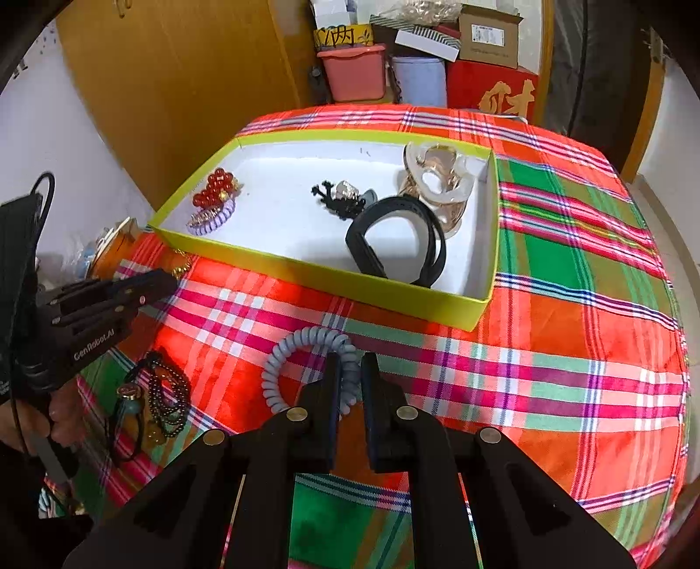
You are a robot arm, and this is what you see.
In this picture, how far from the camera is the spot at pixel 390,431 (centimeters)? Roughly is fine. Leave out the unit.
Answer: 7
In this picture, how far from the camera is the spot at pixel 231,111 (centimeters)? Roughly is fine. Leave out the unit.
Answer: 59
In this picture, how far from the camera is the spot at pixel 477,268 (centimeters)? Roughly is fine. Leave out the unit.
Answer: 15
In this picture, how far from the camera is the spot at pixel 236,202 (centimeters)? Roughly is fine. Leave out the unit.
Answer: 23
In this picture, how far from the camera is the spot at pixel 463,183 (centimeters)? Roughly is fine. Leave out the unit.
Answer: 14
In this picture, how far from the camera is the spot at pixel 573,292 (centimeters)? Roughly is fine. Leave out the unit.
Answer: 13
distance from camera to the spot at pixel 374,409 (centimeters)? Roughly is fine. Leave out the unit.
Answer: 8
